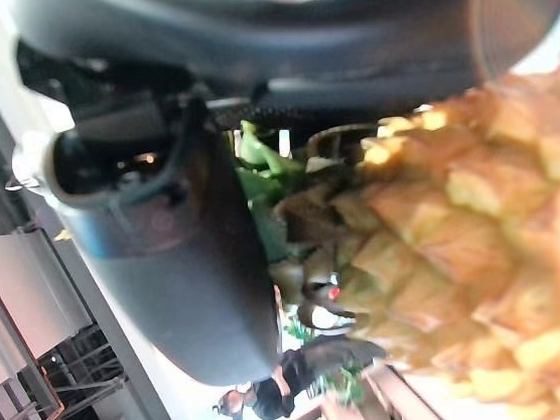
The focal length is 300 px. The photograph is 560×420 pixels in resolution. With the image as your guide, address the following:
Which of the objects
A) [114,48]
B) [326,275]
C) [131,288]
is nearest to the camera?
[114,48]

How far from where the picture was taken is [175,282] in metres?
0.07

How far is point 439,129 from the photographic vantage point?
0.10 m

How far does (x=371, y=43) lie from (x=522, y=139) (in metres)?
0.05

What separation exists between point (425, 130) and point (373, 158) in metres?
0.02

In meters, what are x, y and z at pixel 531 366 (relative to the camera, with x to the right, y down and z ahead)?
(0.059, 0.036, 0.070)

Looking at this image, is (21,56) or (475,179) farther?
(475,179)

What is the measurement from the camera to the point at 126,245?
6.5 cm

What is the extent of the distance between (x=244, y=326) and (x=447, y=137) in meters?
0.09

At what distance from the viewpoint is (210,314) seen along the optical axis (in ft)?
0.27

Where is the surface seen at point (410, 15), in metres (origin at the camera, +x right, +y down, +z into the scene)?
(0.028, -0.042, 0.067)

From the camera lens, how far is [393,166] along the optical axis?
0.08 meters

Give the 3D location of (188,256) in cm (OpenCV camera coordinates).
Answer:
(-2.1, 1.1, 6.9)

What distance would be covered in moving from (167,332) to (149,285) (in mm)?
20

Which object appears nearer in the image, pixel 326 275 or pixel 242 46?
pixel 242 46

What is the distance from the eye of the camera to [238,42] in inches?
2.51

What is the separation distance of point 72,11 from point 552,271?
120 millimetres

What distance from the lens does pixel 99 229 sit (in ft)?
0.20

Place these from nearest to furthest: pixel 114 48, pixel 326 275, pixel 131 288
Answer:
pixel 114 48 < pixel 131 288 < pixel 326 275

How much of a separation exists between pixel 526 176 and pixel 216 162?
83 millimetres

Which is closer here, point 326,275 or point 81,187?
point 81,187

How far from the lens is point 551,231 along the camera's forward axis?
8.2cm

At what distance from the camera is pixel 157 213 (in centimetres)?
6.1
